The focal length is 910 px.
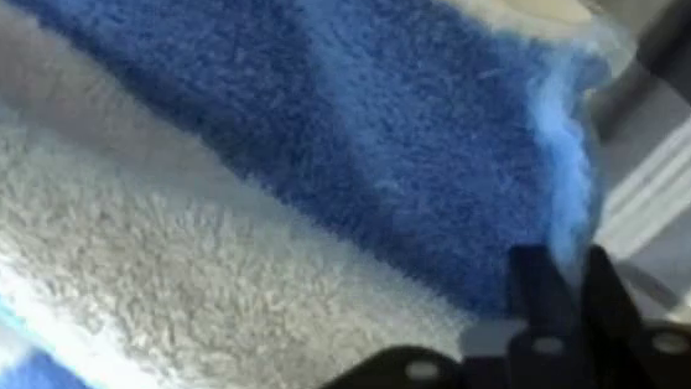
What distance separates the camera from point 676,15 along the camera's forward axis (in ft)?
1.162

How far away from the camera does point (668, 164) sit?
1.236ft

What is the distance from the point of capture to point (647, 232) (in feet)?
1.284

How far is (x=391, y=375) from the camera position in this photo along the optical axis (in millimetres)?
118

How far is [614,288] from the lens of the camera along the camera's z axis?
147mm
